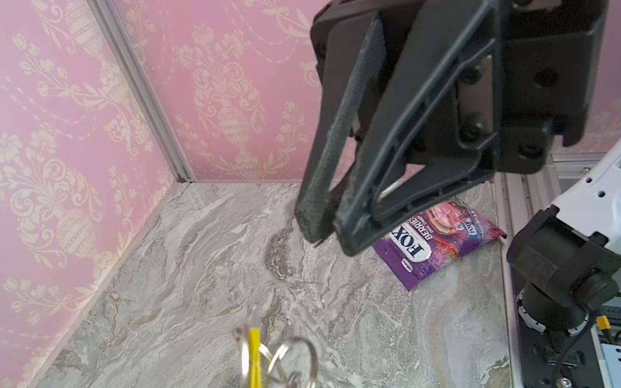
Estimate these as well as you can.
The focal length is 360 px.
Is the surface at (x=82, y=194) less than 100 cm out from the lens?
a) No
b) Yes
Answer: b) Yes
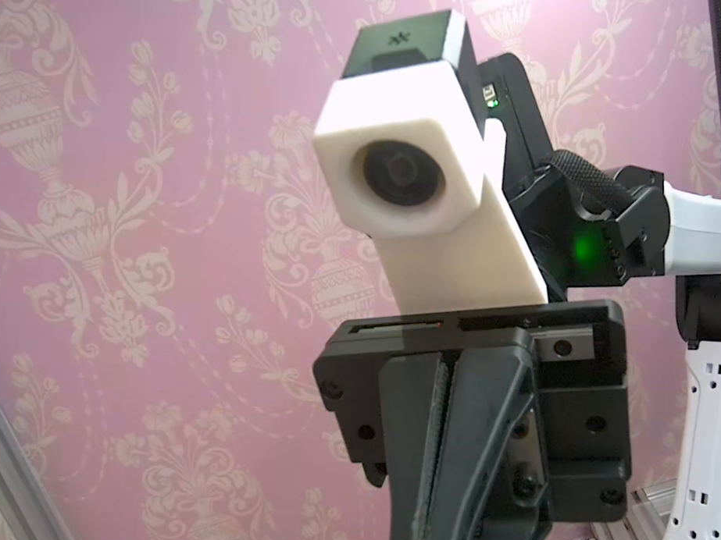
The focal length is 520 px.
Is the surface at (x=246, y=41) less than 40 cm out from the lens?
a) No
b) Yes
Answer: a) No
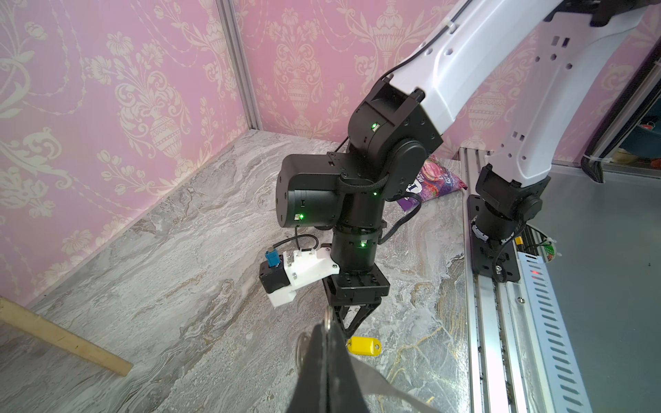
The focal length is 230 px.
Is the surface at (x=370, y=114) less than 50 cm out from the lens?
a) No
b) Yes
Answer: b) Yes
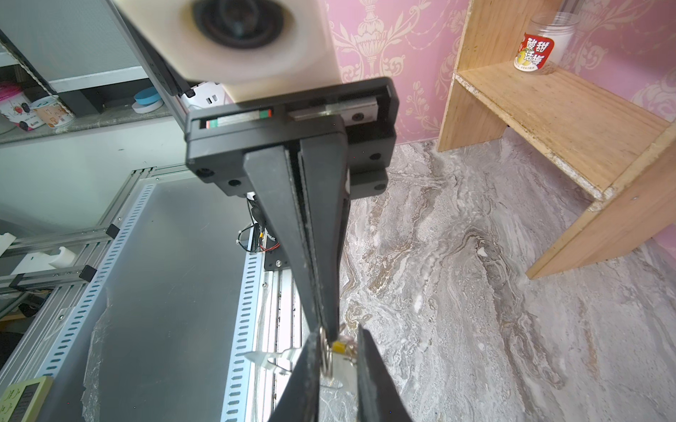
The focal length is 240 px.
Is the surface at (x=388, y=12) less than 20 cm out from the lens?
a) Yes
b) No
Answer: b) No
